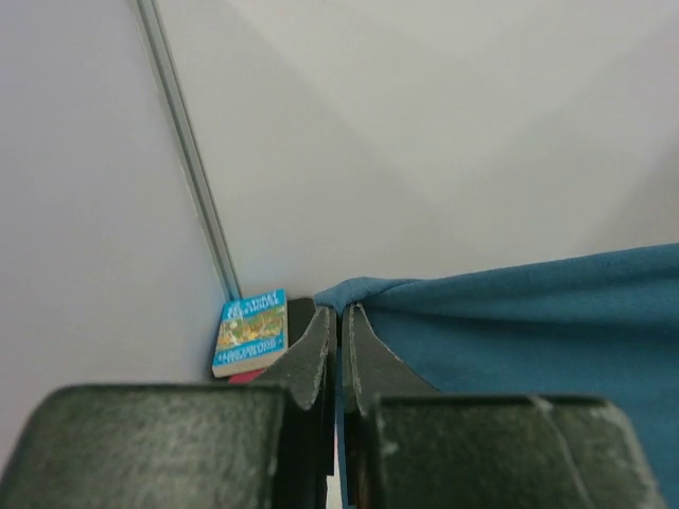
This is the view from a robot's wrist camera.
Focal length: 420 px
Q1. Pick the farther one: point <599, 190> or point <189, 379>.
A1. Point <599, 190>

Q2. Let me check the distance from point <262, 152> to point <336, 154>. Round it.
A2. 14 centimetres

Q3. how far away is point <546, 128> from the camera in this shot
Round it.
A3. 74 centimetres

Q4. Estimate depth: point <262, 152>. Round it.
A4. 76 centimetres

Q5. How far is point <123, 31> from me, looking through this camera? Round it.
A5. 59 centimetres

